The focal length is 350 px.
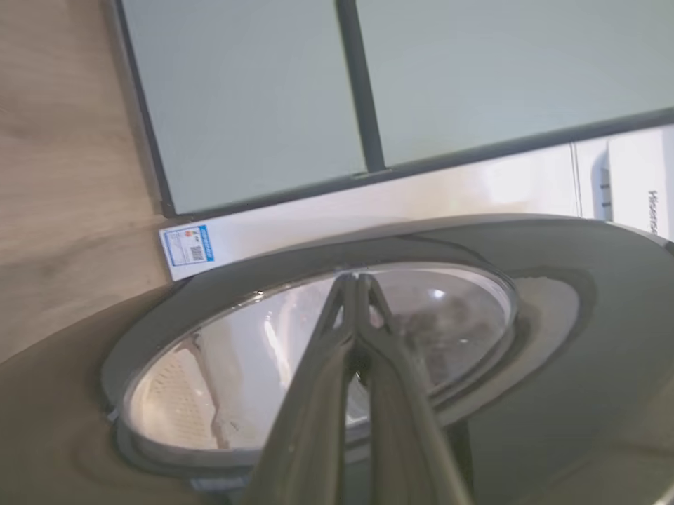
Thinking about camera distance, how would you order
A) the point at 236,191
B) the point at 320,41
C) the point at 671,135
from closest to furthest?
the point at 671,135 < the point at 320,41 < the point at 236,191

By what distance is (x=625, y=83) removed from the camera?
13.31 inches

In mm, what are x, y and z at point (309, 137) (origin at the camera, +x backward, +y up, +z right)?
(-512, 171, -41)

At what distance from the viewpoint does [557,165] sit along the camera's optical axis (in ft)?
1.25

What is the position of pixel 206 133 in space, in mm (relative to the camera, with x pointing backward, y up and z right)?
(-582, 197, -214)

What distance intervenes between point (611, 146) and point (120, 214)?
781 mm

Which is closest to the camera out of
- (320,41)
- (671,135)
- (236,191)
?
(671,135)

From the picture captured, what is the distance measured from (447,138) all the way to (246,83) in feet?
1.06

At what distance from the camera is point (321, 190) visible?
0.52 metres

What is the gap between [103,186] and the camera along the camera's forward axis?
0.65 metres

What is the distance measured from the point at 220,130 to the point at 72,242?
30.5 cm

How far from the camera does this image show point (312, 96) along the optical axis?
49.9 cm

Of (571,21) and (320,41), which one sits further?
(320,41)

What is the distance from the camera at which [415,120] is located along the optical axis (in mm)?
445

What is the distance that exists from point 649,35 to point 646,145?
0.12 meters

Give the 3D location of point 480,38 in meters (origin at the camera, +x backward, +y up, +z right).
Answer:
(-0.393, 0.259, 0.173)

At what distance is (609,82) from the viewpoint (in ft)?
1.13

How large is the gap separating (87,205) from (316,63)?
18.22 inches

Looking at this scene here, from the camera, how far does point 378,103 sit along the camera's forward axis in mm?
462

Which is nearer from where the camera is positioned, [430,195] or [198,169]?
[430,195]

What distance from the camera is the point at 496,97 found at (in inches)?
15.72

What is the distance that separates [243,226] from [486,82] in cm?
41.8

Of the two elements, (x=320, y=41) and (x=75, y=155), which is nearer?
(x=320, y=41)
